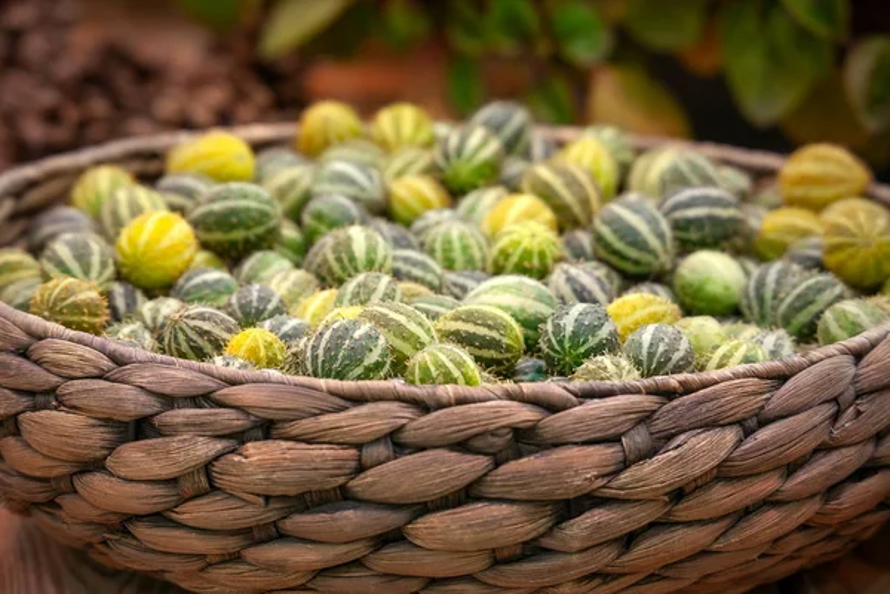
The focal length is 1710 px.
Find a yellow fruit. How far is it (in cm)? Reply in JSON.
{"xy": [214, 158], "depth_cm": 82.5}
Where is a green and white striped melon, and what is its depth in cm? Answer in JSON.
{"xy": [236, 219], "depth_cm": 76.9}
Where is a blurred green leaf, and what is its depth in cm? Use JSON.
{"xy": [465, 85], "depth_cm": 118.4}
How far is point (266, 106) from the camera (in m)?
1.223
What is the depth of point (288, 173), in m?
0.821
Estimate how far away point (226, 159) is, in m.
0.824
